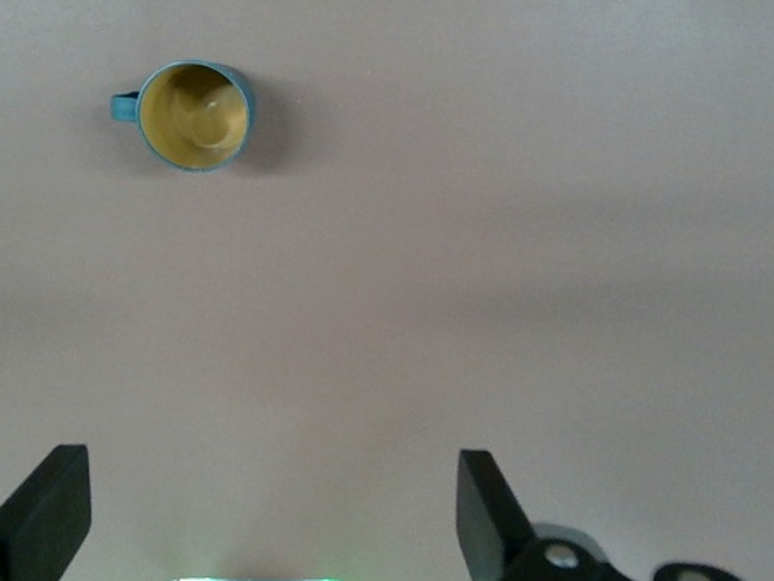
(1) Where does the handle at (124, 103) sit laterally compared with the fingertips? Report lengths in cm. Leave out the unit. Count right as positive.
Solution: -13.2
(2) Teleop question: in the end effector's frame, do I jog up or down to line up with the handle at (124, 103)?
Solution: up
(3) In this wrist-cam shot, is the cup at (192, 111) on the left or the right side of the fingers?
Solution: left
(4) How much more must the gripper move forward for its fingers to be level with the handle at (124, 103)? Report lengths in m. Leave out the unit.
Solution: 0.319
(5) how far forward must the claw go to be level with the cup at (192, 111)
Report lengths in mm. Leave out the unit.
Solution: 402
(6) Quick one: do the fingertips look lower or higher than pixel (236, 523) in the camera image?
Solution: higher
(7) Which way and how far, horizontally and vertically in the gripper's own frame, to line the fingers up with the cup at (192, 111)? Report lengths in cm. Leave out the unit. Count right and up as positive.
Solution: -9.7, 12.2
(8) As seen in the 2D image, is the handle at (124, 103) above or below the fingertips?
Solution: above
